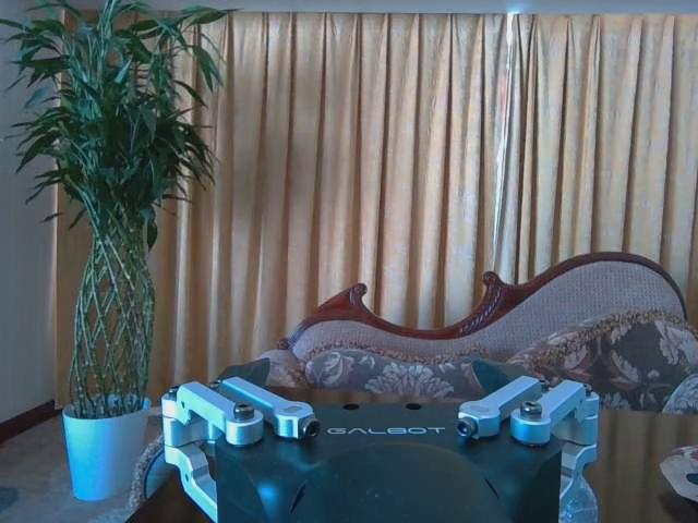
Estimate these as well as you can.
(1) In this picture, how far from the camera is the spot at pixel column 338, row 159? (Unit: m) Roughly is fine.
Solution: 2.39 m
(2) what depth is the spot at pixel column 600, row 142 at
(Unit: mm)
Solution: 2322 mm
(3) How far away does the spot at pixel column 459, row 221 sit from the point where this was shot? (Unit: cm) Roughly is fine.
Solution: 233 cm
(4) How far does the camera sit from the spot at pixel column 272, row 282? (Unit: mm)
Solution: 2457 mm
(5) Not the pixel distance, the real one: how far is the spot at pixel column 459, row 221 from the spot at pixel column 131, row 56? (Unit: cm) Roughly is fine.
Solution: 174 cm
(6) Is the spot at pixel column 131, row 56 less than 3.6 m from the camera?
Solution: yes
